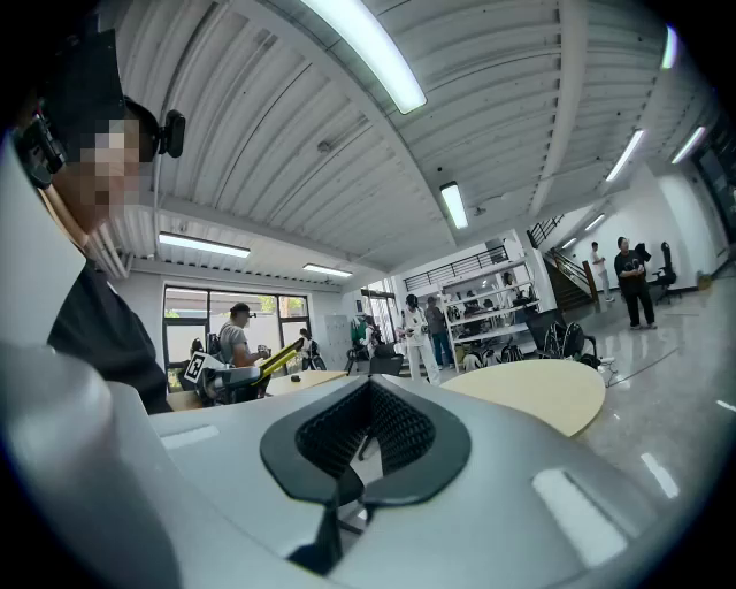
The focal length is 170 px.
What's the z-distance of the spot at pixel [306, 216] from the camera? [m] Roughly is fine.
2.23
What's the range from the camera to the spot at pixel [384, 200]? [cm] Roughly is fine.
224
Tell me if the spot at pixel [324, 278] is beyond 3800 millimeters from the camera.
yes
